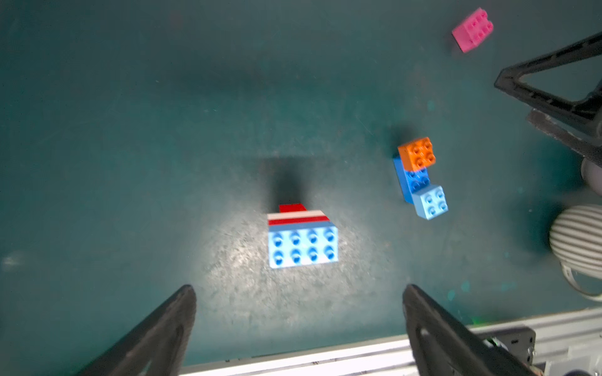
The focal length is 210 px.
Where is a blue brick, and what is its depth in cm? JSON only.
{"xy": [304, 243], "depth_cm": 19.0}
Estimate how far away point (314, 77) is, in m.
0.268
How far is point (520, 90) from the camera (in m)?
0.168
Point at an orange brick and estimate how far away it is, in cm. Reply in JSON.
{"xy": [417, 154], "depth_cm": 25.7}
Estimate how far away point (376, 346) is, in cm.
32.3
